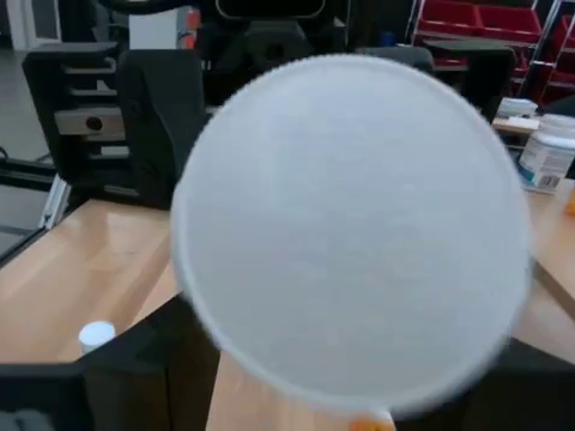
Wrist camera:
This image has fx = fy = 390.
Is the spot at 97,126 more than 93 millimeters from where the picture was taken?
yes
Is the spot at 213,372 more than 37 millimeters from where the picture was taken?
yes
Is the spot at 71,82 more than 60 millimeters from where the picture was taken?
yes
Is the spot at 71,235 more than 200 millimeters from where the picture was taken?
yes
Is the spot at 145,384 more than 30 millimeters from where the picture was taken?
yes
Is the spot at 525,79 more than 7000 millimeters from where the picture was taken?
no
